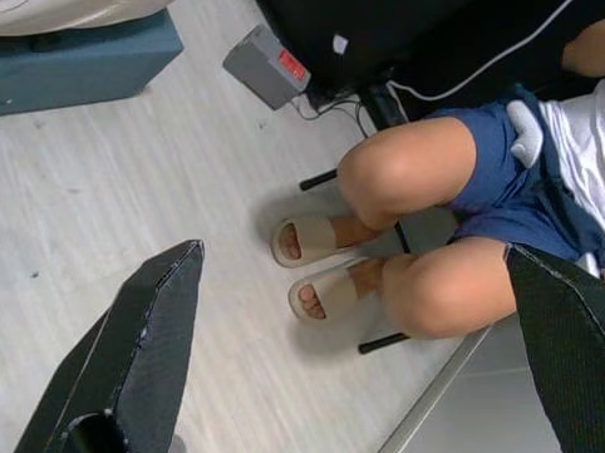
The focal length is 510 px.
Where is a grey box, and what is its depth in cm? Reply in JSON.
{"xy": [259, 60], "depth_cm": 113.6}
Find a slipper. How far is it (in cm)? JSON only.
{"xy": [315, 230], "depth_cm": 110.9}
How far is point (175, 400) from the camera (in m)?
0.090
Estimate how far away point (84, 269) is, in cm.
82.5
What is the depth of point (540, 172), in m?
0.889
